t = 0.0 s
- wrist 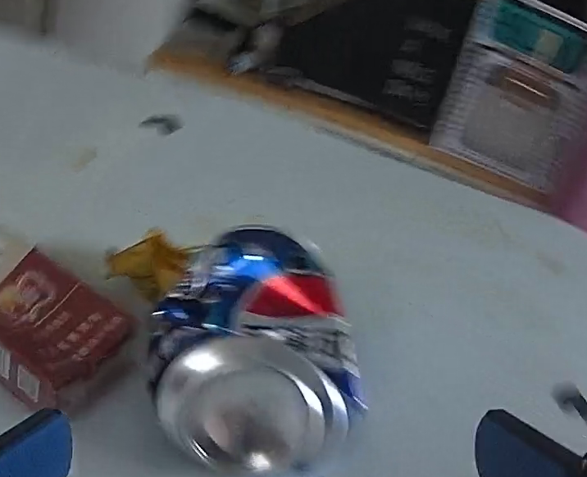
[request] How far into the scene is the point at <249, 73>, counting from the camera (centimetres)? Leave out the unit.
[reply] 210.6
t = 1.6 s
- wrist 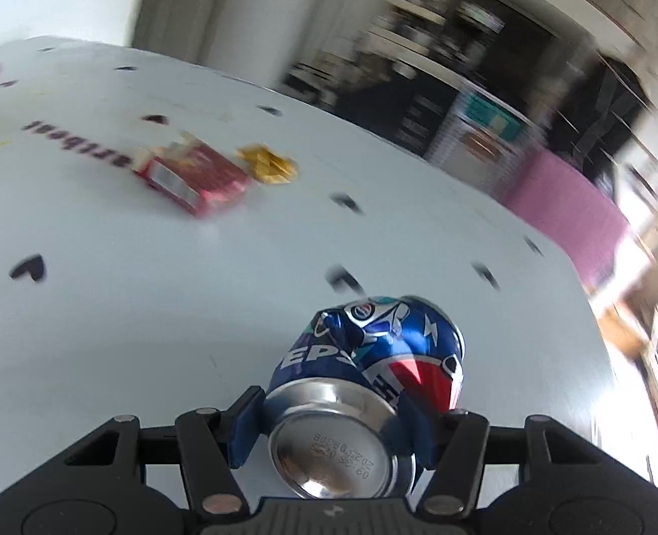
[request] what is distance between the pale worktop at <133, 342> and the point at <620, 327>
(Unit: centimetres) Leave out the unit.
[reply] 288.5
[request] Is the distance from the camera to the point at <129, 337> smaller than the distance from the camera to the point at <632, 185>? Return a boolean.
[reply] true
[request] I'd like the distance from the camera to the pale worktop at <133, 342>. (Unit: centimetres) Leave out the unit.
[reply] 17.7
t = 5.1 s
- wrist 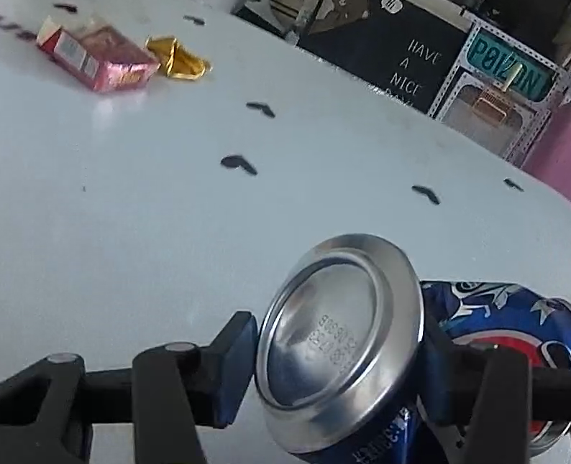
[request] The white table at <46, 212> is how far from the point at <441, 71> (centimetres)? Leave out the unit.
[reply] 202.6
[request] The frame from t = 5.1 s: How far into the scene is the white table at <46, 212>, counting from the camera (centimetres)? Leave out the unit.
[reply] 24.4
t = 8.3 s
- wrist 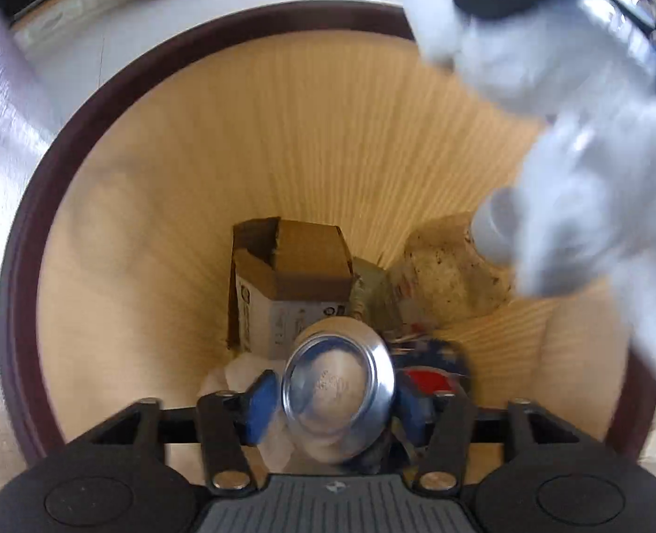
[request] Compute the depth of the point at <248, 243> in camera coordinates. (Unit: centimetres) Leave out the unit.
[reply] 22.6
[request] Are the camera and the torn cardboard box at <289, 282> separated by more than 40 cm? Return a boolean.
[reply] false
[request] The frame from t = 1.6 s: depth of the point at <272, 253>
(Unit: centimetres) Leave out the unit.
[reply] 27.0
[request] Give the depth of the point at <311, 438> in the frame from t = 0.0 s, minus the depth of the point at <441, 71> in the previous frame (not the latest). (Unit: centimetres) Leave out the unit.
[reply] -180.7
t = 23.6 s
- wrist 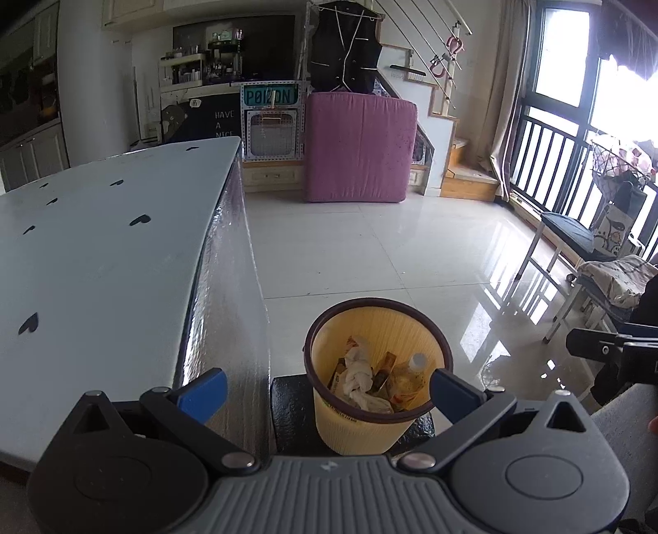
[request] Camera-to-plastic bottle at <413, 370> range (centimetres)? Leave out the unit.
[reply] 52.5
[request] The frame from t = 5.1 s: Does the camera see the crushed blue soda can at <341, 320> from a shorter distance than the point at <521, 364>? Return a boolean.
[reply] false
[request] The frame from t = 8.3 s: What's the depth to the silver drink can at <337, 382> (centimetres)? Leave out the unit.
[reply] 13.0
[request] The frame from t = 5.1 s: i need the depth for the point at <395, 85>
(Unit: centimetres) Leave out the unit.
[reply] 211.5
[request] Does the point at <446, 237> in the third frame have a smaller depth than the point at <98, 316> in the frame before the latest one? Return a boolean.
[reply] false
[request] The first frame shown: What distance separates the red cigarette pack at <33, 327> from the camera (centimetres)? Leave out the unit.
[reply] 23.2
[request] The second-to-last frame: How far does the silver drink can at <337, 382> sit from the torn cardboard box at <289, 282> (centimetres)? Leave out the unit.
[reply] 7.4
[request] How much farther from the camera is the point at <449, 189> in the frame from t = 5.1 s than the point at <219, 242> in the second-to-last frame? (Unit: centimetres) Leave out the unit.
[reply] 26.5
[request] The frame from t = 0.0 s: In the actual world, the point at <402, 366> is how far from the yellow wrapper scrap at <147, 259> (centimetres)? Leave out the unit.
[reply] 14.0
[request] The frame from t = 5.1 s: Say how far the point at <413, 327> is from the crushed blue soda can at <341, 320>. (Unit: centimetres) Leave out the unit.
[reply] 2.0
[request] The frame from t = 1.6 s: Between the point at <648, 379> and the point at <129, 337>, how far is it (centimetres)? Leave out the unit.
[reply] 323.3
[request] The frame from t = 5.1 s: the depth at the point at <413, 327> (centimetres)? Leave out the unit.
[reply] 11.9
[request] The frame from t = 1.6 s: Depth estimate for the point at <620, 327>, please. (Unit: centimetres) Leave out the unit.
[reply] 204.6
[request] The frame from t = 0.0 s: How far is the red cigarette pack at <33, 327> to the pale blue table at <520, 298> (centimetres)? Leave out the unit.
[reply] 30.9
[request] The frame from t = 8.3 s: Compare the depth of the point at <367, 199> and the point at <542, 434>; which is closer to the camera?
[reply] point at <542, 434>
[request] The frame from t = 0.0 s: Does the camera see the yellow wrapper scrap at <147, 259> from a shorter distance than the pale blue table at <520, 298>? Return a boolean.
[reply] true
